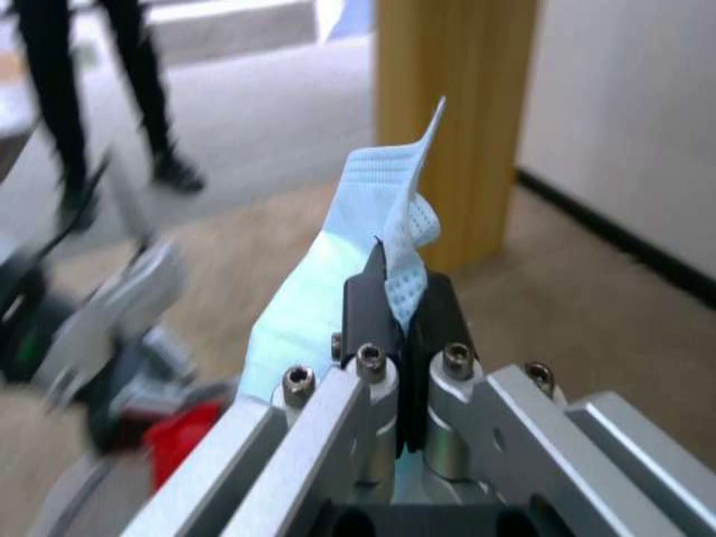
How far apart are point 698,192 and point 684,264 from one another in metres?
0.130

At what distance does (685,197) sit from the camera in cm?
79.6

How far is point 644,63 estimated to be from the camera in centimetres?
81.1

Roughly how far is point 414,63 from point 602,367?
1.965 ft

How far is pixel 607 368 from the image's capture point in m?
0.731

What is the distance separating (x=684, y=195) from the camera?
797 mm

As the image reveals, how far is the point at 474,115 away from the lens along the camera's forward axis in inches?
31.97

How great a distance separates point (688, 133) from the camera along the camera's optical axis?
0.767 m

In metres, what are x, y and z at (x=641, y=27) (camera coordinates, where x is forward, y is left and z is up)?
(0.800, -0.632, 0.399)

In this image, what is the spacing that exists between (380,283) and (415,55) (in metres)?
0.666

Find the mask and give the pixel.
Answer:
(358, 245)

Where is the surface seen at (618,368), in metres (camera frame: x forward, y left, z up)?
(0.729, -0.529, -0.158)

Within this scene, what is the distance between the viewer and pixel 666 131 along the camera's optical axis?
31.56 inches

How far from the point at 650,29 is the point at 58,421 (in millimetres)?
1419

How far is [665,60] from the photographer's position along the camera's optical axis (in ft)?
2.543
